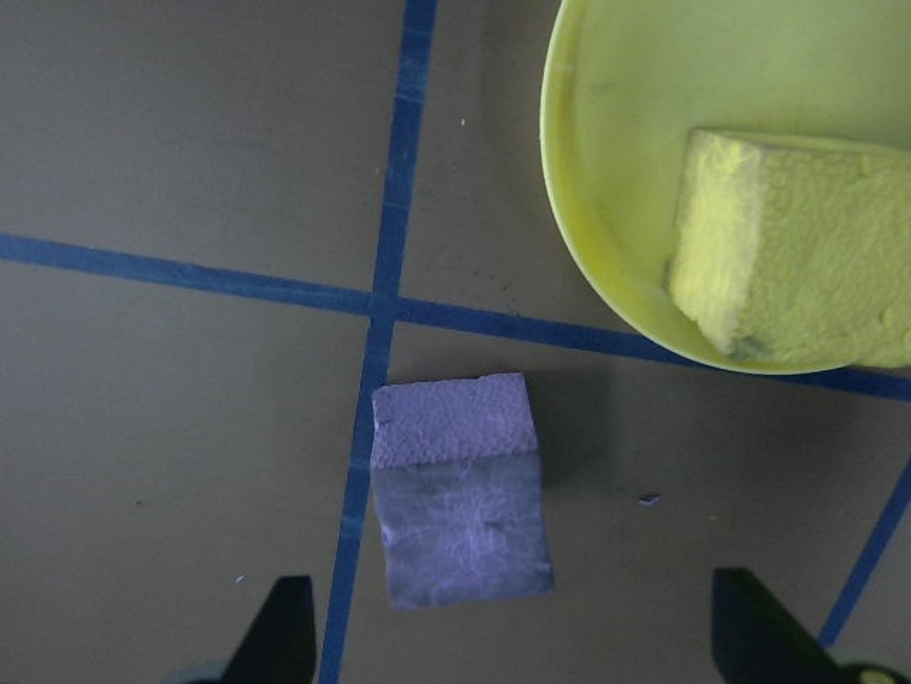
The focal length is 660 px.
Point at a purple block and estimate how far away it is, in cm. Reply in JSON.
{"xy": [459, 489], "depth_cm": 21.9}
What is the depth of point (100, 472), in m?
0.281
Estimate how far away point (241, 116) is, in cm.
22.7
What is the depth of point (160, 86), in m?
0.223
